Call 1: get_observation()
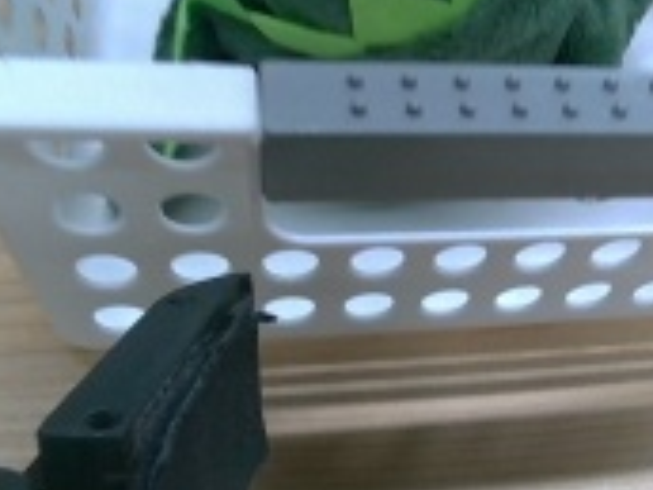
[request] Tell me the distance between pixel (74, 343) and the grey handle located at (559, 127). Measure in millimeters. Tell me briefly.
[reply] The distance is about 100 mm.
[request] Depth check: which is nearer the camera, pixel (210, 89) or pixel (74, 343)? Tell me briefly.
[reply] Pixel (210, 89) is in front.
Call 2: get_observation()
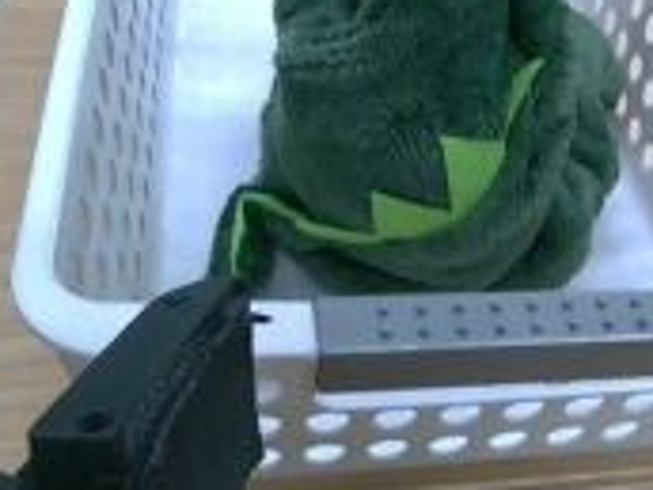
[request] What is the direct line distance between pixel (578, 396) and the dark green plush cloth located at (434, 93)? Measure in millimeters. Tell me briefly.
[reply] I'd say 71 mm.
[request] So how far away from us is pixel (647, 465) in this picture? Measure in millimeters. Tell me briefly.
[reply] Estimated at 200 mm.
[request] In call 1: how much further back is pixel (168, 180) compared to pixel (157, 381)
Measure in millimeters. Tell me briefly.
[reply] Roughly 34 mm farther from the camera.
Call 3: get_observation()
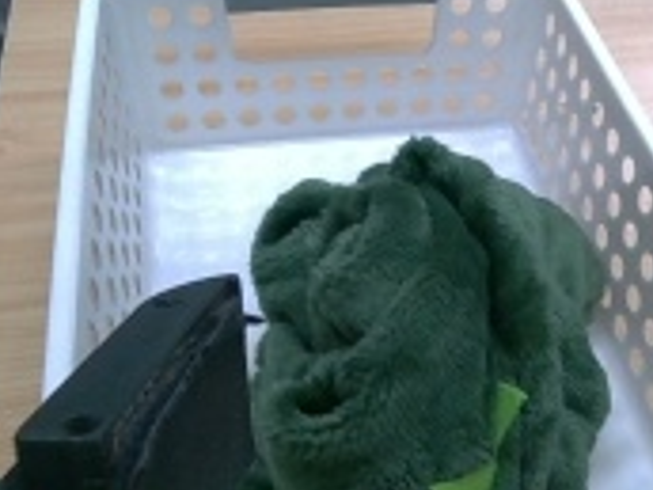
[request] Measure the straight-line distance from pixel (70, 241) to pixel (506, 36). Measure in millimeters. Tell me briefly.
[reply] It's about 194 mm.
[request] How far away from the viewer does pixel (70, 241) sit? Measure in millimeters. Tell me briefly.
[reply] I'd say 210 mm.
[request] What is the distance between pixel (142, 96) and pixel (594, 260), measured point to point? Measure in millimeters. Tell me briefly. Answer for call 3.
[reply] That's roughly 178 mm.
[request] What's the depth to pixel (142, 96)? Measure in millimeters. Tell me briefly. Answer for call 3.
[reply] The depth is 324 mm.
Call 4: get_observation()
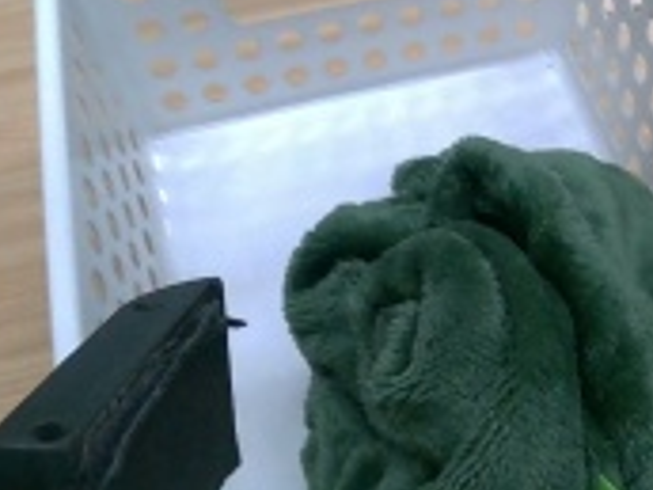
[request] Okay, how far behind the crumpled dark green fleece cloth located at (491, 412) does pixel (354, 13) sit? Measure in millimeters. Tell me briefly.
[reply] Just about 139 mm.
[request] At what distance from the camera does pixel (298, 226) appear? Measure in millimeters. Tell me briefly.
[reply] I'd say 276 mm.
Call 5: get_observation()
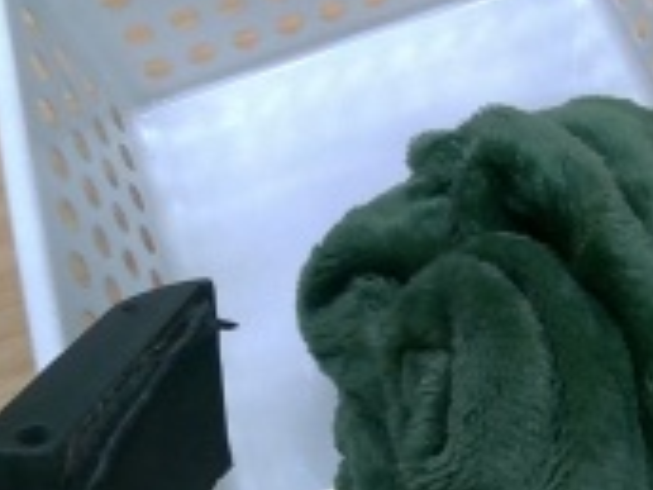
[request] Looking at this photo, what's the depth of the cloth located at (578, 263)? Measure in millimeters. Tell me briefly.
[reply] About 146 mm.
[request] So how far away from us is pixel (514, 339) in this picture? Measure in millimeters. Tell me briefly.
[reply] Looks like 126 mm.
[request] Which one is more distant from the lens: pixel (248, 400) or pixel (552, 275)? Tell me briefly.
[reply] That would be pixel (248, 400).
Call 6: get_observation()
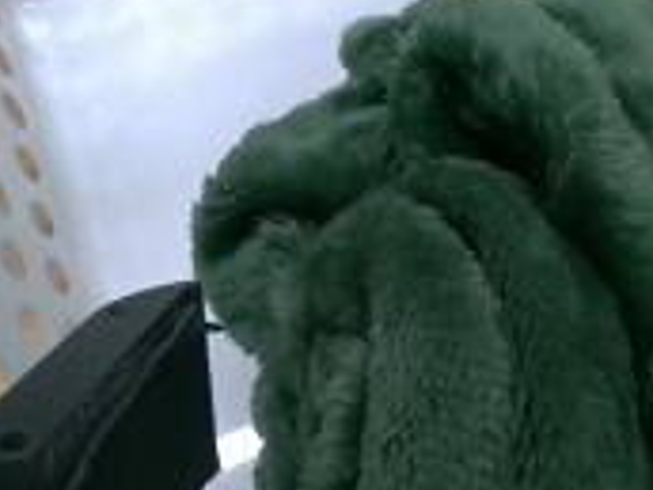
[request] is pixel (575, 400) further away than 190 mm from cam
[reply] No.
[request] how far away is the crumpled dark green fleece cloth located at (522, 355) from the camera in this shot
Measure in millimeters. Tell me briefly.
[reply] Roughly 88 mm from the viewpoint.
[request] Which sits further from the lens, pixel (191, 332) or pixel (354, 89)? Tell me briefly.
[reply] That's pixel (354, 89).
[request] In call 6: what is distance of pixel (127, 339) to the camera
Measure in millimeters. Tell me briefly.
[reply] It's roughly 85 mm from the lens.
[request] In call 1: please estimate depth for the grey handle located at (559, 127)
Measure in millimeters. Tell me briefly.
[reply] Depth: 97 mm.
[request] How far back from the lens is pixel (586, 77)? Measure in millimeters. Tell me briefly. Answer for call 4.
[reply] About 282 mm from the camera.
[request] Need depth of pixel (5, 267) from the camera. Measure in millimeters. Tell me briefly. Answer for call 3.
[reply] Maybe 307 mm.
